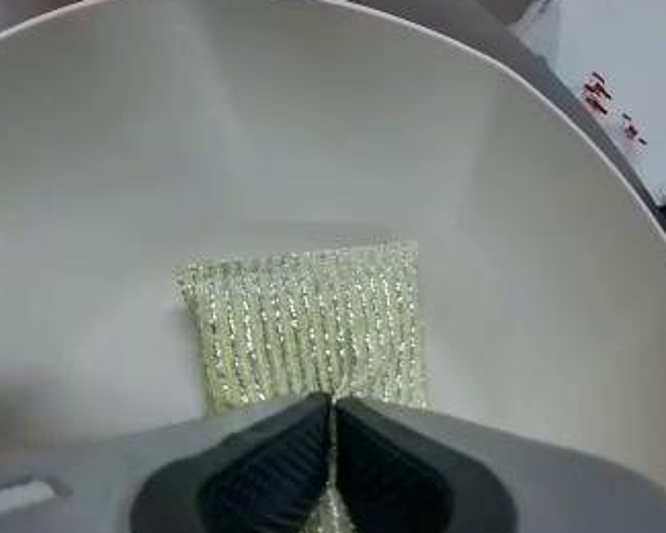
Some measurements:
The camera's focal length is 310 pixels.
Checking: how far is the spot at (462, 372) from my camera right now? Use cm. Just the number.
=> 13.9
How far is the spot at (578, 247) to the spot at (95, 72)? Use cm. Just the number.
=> 18.8
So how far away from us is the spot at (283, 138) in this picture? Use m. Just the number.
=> 0.120
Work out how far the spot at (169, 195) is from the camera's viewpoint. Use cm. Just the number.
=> 11.8
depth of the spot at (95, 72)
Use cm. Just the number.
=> 7.8
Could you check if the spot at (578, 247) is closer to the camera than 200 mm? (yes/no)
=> Yes
